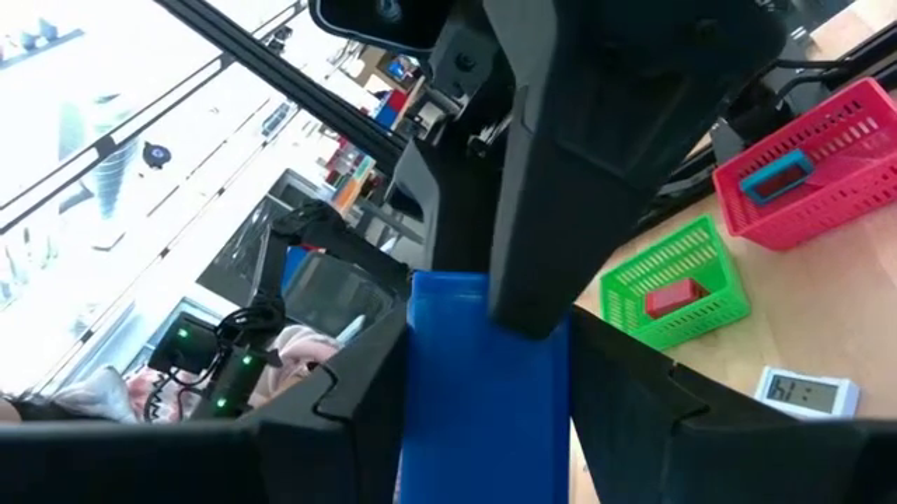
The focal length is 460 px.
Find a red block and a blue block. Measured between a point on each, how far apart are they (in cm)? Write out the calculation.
Red block: at (677, 294), depth: about 47.4 cm
Blue block: at (487, 410), depth: about 9.1 cm
Offset in the image plane: about 23.4 cm
Depth offset = 47.4 - 9.1 = 38.3 cm
Distance = sqrt(offset in the image plane^2 + depth offset^2) = sqrt(23.4^2 + 38.3^2) = 44.9 cm
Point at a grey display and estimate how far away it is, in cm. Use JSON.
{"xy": [802, 392], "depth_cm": 36.4}
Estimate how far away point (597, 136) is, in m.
0.085
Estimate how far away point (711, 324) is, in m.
0.462
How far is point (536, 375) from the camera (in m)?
0.091
